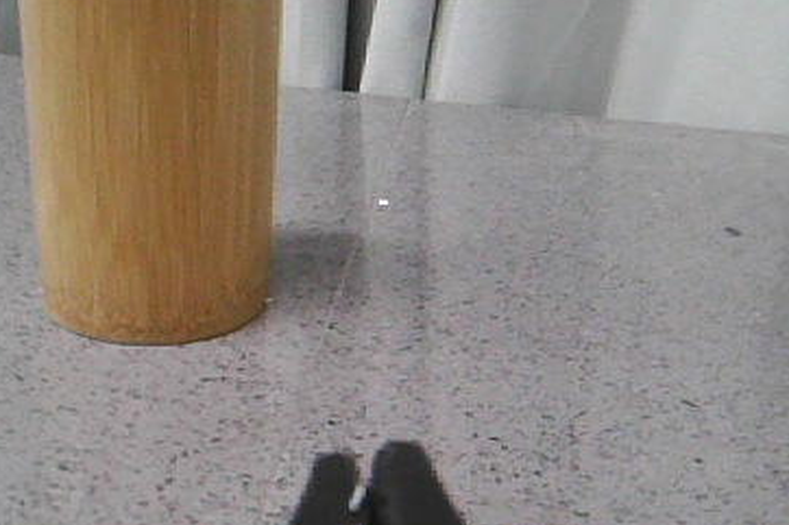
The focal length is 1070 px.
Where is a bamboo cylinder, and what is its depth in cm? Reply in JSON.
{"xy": [147, 11], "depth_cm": 31.2}
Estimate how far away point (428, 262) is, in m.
0.44
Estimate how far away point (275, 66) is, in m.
0.35
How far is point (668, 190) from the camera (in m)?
0.55
